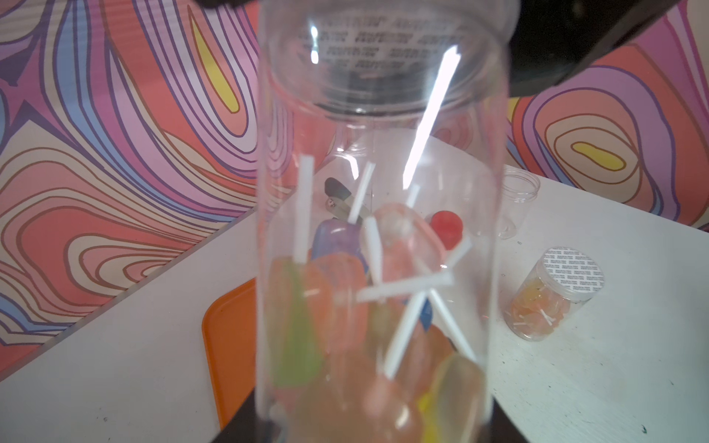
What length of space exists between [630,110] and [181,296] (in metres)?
0.846

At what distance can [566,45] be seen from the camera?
0.257 feet

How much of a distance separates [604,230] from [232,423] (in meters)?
0.600

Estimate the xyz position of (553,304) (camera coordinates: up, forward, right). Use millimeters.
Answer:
(-92, 279, 222)

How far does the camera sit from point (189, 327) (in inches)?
14.68

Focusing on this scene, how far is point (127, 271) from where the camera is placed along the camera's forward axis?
0.439 m

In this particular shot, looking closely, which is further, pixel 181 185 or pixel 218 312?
pixel 181 185

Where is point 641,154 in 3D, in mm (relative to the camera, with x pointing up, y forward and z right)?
(112, 468, 540)

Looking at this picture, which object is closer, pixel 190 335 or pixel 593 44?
pixel 593 44

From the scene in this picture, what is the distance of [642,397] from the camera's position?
0.278 m

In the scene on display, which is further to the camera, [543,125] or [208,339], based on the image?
[543,125]

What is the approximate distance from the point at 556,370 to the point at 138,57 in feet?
2.237

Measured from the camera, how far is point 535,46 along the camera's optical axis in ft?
0.267

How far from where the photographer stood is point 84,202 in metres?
0.366

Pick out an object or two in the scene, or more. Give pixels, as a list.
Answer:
- jar (383, 191)

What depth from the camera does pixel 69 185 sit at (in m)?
0.350

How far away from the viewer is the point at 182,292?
41.5 centimetres

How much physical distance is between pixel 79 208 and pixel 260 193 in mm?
271
